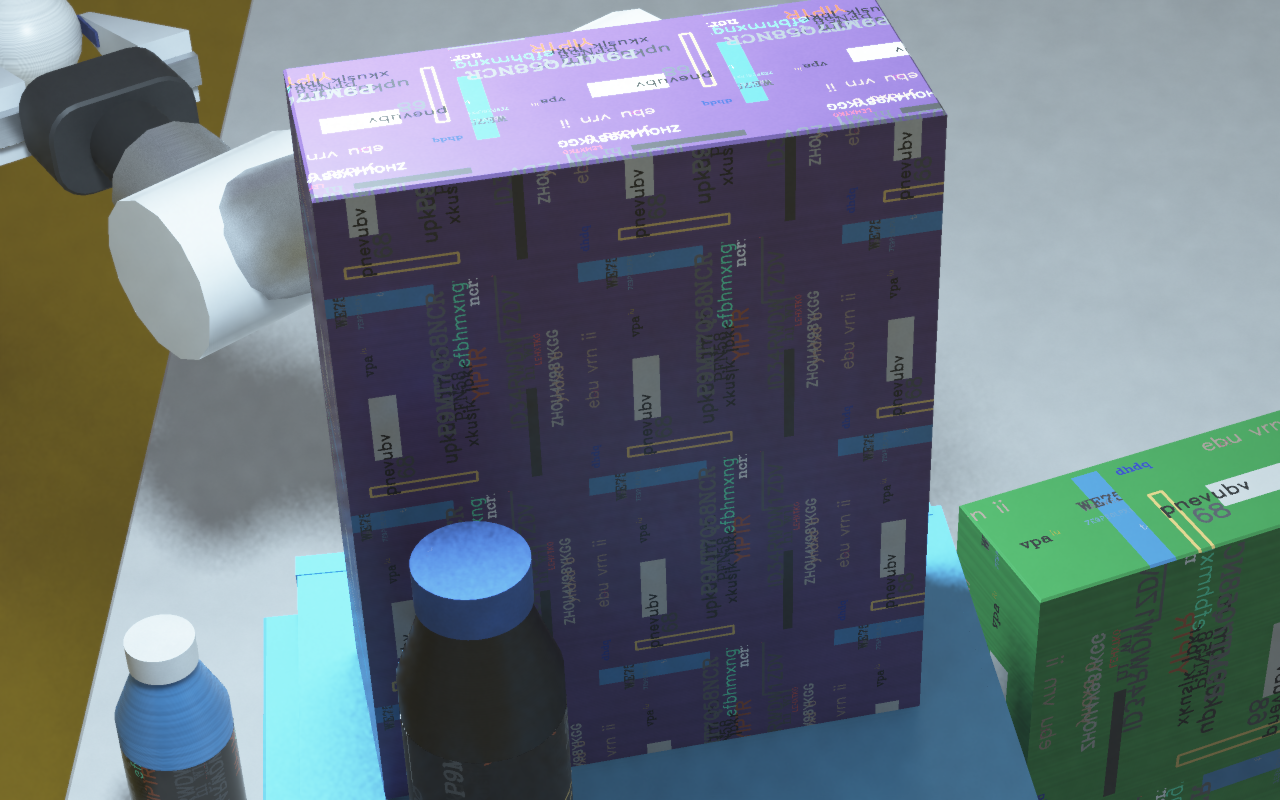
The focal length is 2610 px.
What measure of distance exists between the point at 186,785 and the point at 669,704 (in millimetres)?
431

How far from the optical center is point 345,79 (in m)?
0.67

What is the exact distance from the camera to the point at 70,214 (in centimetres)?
274.7

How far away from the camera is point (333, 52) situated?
1.77m

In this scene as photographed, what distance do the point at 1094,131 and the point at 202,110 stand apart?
1.48m

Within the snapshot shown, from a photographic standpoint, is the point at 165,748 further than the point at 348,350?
Yes

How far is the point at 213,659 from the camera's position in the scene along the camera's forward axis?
128.5 cm

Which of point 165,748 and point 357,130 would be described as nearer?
point 357,130

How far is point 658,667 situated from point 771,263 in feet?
0.44

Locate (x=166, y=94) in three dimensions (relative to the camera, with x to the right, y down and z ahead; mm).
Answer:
(-227, -146, 1251)

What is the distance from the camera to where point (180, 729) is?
1103 millimetres

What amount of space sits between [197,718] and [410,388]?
483 millimetres

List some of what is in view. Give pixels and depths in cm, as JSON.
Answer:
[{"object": "bottle", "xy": [175, 718], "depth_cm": 110.1}]

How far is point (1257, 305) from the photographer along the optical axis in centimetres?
150.1

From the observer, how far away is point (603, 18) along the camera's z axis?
1017mm

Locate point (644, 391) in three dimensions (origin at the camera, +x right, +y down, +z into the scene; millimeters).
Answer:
(1, -2, 678)

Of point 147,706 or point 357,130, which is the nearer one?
point 357,130

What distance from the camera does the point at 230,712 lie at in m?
1.12
